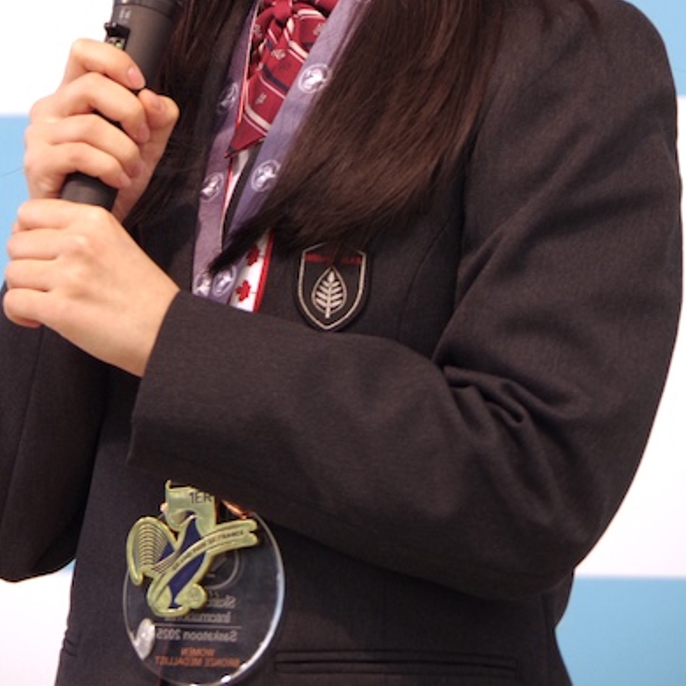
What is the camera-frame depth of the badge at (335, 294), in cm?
376.0
